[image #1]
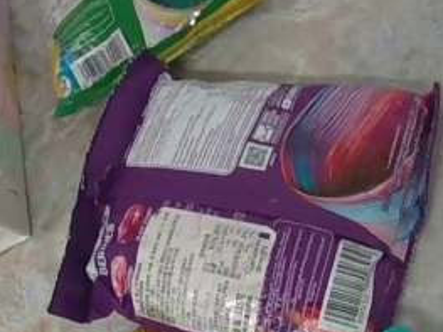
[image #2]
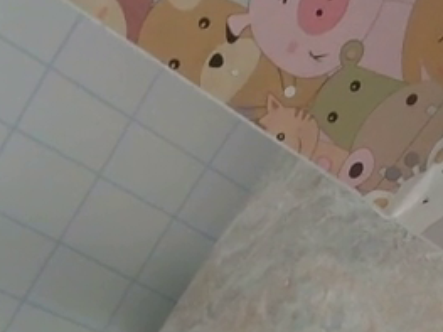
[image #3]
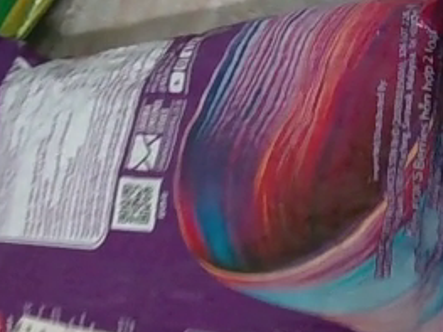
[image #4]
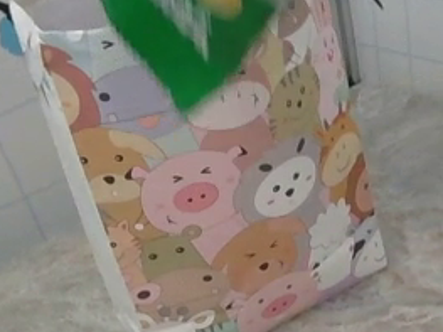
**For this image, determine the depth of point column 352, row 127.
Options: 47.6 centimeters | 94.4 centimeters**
47.6 centimeters

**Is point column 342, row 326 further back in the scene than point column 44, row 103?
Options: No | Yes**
Yes

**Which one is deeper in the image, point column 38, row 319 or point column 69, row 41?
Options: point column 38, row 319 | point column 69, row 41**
point column 38, row 319

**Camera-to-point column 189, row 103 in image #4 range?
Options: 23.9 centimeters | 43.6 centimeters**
23.9 centimeters

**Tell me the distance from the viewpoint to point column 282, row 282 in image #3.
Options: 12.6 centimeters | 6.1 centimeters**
12.6 centimeters

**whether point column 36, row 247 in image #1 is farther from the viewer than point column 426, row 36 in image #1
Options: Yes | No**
Yes

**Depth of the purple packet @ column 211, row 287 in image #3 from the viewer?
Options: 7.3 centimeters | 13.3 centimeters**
13.3 centimeters

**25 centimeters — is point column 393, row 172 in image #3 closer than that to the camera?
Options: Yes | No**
Yes

